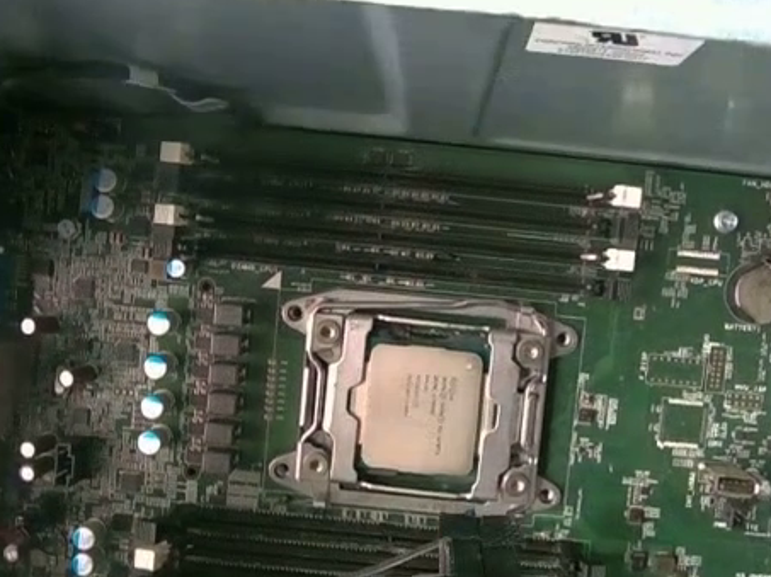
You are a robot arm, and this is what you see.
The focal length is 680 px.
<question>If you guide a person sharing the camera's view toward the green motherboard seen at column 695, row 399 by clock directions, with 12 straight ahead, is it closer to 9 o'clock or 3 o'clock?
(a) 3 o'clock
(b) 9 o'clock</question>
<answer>a</answer>
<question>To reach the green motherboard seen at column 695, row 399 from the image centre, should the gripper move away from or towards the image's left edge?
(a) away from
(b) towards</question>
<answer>a</answer>
